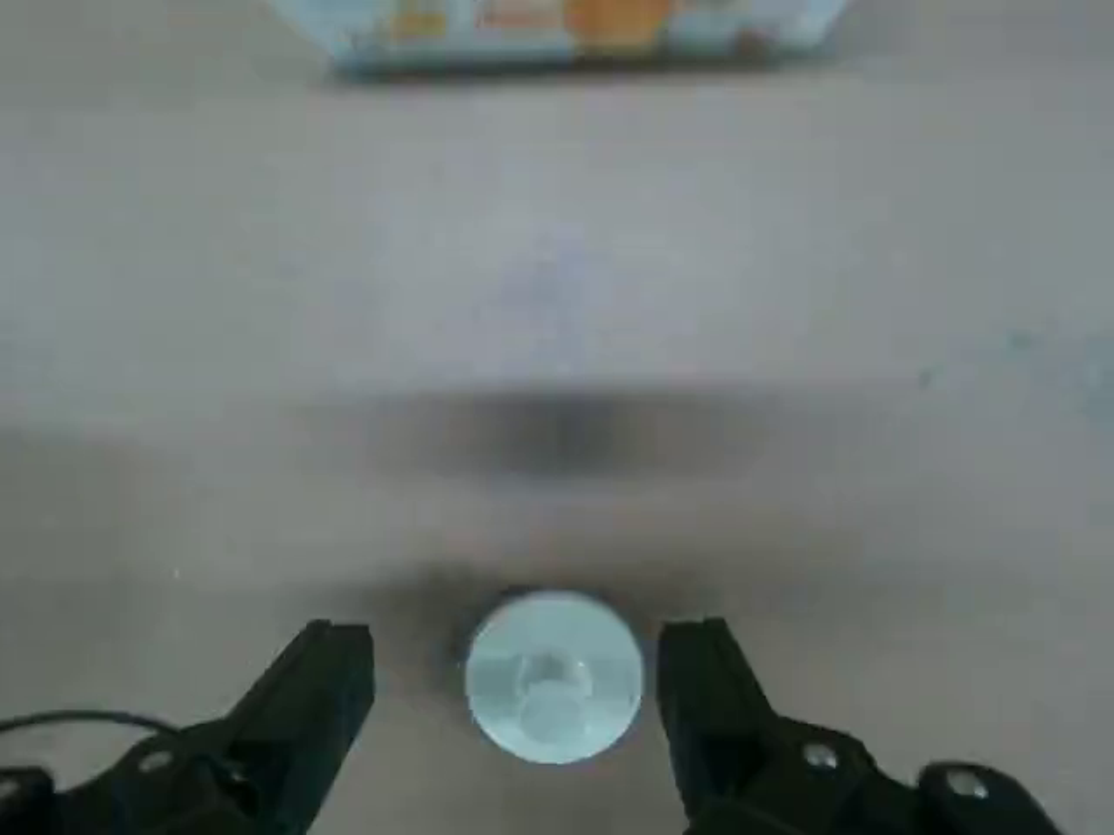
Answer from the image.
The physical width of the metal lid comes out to 6.2 cm.
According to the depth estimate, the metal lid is 23.3 cm from the camera.
